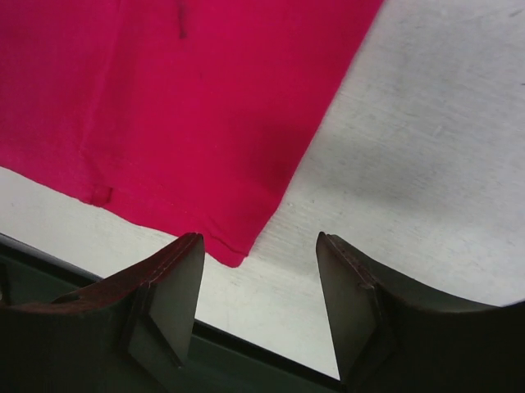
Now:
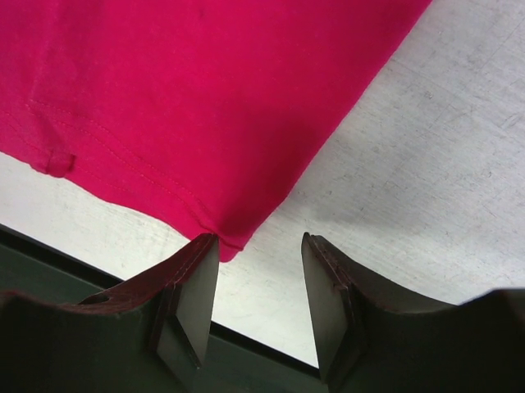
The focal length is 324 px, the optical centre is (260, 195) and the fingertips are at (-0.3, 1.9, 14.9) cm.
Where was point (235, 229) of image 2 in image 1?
[239, 236]
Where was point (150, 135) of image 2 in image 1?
[168, 164]
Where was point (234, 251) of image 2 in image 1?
[239, 257]
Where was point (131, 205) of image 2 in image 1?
[155, 225]
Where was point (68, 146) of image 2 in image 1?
[107, 181]
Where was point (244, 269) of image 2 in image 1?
[253, 278]
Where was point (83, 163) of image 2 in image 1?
[118, 193]
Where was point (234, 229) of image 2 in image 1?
[238, 237]
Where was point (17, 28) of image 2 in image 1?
[75, 97]
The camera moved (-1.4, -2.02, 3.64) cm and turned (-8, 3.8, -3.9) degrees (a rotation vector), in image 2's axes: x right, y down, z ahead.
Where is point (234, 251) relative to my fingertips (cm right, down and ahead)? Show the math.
Match in image 1: (239, 257)
Lens distortion: small
Corrected for the turn = (239, 257) rotated by (8, -3.8, 3.9) degrees = (215, 209)
Disparity in y = 209 - 251 = -42 px
Pixels from centre = 209 - 195 = 14 px
Depth = (focal length · move down - pixels from centre · move ahead) / disparity = (324 · (-2.02) - 14 · 3.64) / (-42) = (-654.48 - 50.96) / (-42) = -705.44 / (-42) = 16.8 cm
Right of the camera = (x - centre x) · depth / focal length = (234 - 260) · 16.8 / 324 = -1.3 cm
Down from the camera = (y - centre y) · depth / focal length = (251 - 195) · 16.8 / 324 = 2.9 cm
From the fingertips = (right, down, depth) - fingertips = (-1.3, 2.9, 16.8) - (-0.3, 1.9, 14.9) = (-1.0, 1.0, 1.9) cm
Would closing now pinch that exact spot? no
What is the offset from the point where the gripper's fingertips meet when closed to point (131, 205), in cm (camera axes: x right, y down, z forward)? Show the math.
Match in image 1: (155, 225)
Lens distortion: small
Corrected for the turn = (155, 225) rotated by (8, -3.8, 3.9) degrees = (131, 172)
Disparity in y = 172 - 205 = -33 px
Pixels from centre = 172 - 195 = -23 px
Depth = (focal length · move down - pixels from centre · move ahead) / disparity = (324 · (-2.02) - (-23) · 3.64) / (-33) = (-654.48 - (-83.72)) / (-33) = -570.76 / (-33) = 17.3 cm
Right of the camera = (x - centre x) · depth / focal length = (131 - 260) · 17.3 / 324 = -6.9 cm
Down from the camera = (y - centre y) · depth / focal length = (205 - 195) · 17.3 / 324 = 0.5 cm
From the fingertips = (right, down, depth) - fingertips = (-6.9, 0.5, 17.3) - (-0.3, 1.9, 14.9) = (-6.6, -1.4, 2.4) cm
Would closing now pinch that exact spot? no
